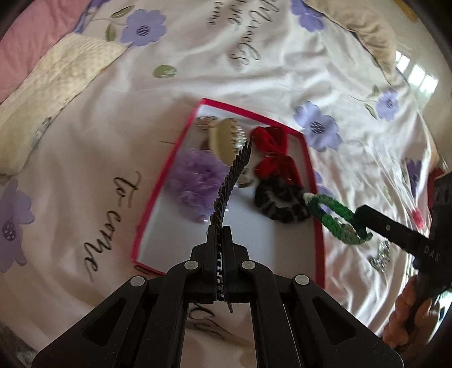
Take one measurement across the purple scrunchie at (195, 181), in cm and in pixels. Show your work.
Physical span ≈ 8.3 cm
Opposite edges: (181, 213), (207, 149)
Span in pixels = √((207 - 181)² + (213 - 149)²) = 69 px
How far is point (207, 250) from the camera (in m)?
0.09
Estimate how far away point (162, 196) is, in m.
0.20
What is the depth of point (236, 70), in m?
0.36
